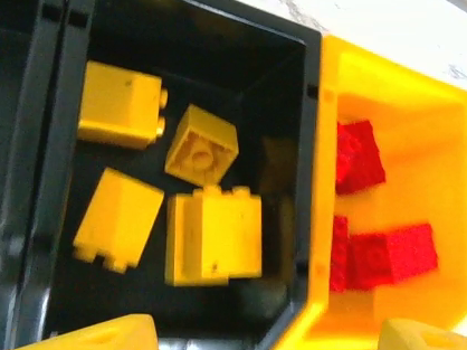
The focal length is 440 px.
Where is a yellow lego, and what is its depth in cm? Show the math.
Pixel: (115, 227)
Opposite edges: (104, 256), (134, 179)
Size in pixels = √((134 - 104)² + (256 - 179)²) = 83 px
Actual size ≈ 4.0 cm
Depth = focal length × actual size / size in pixels = 440 × 4.0 / 83 = 21.2 cm
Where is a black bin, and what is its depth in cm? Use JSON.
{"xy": [227, 57], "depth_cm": 24.5}
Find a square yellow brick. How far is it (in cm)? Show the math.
Pixel: (212, 225)
Opposite edges: (213, 186), (213, 283)
Size in pixels = 283 - 186 = 97 px
Actual size ≈ 4.8 cm
Depth = focal length × actual size / size in pixels = 440 × 4.8 / 97 = 21.8 cm
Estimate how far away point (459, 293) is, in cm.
26.5
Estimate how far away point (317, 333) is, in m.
0.248
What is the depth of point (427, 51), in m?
0.384
